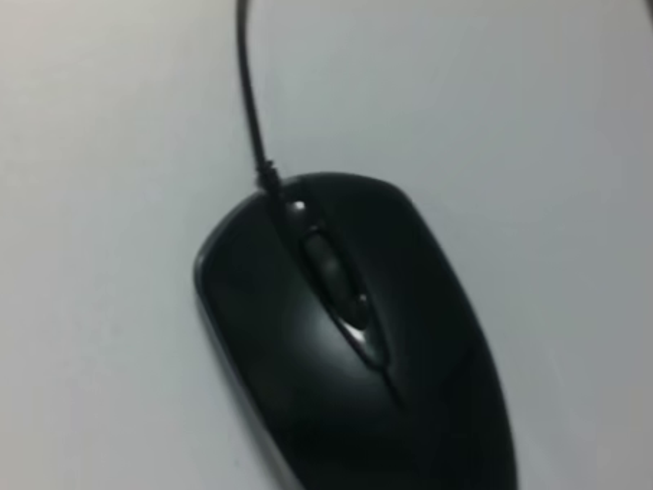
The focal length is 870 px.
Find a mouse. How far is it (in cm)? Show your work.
Location: (351, 336)
Endpoints: (271, 444), (482, 330)
Apparent size = sqrt((482 - 271)^2 + (444 - 330)^2) = 240 px
Real size ≈ 5.6 cm
Distance from the camera = focal length * real size / apparent size = 870 * 5.6 / 240 = 20.3 cm
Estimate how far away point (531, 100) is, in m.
0.248
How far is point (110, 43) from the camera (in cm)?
21.9
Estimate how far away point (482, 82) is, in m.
0.245
